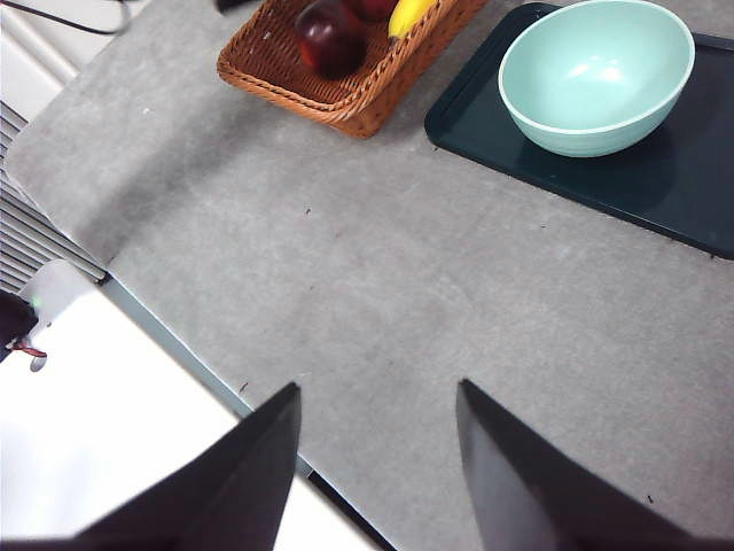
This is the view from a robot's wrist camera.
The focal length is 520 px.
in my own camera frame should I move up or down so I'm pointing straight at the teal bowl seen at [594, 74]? up
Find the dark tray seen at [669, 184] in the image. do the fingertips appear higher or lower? lower
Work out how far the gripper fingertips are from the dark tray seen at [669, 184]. 30.8 centimeters
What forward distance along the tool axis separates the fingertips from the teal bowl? 32.0 centimeters
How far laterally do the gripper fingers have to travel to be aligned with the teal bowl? 16.6 centimeters right
